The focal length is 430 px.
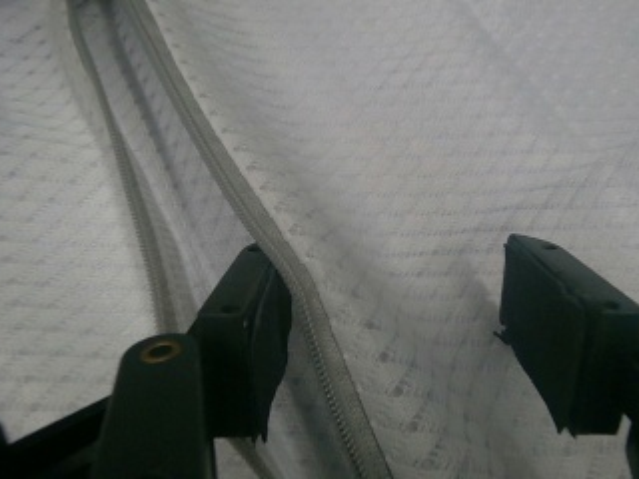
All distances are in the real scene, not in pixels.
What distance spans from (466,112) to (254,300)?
9.0 cm

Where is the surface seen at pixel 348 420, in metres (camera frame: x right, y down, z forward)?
(0.006, 0.034, 0.080)

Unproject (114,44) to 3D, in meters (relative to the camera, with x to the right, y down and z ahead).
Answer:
(-0.064, -0.062, 0.143)

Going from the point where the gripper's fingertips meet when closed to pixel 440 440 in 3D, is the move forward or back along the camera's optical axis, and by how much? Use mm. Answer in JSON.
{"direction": "back", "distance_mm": 25}

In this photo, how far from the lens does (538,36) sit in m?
0.135

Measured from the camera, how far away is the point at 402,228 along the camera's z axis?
0.378 ft

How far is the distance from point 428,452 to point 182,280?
6.4 cm

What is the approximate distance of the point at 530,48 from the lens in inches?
5.26

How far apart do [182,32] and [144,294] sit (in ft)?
0.262

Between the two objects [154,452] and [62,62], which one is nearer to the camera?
[154,452]

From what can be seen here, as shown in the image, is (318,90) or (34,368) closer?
(34,368)

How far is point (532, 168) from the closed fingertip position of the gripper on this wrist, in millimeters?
51

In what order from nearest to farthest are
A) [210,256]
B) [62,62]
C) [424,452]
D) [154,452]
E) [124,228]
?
[154,452] < [424,452] < [210,256] < [124,228] < [62,62]

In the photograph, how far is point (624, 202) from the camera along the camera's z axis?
112mm

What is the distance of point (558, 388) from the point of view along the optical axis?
7.0 centimetres

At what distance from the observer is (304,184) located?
0.118 metres

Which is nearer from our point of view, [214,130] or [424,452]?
[424,452]

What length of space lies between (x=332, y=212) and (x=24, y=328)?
8.3 centimetres

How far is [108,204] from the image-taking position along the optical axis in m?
0.126

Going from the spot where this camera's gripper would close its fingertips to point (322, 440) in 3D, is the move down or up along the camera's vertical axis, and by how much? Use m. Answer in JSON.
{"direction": "down", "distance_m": 0.031}

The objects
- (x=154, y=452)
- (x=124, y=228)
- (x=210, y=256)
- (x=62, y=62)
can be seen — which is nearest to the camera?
(x=154, y=452)

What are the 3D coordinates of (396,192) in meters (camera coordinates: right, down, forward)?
(0.022, -0.013, 0.119)

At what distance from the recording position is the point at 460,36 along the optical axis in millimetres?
137

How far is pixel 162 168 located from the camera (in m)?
0.118

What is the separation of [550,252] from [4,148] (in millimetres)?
151

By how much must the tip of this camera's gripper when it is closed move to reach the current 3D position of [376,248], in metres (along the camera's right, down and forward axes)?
(-0.004, -0.006, 0.003)

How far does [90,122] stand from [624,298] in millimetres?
144
